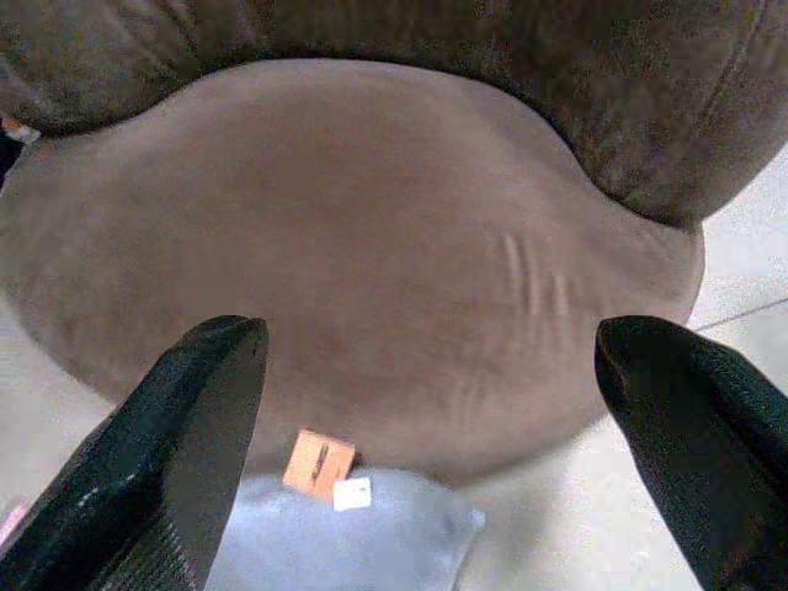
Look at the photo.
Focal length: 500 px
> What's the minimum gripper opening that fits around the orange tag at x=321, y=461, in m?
About 0.047 m.
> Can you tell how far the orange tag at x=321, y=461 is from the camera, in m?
About 0.394 m from the camera.
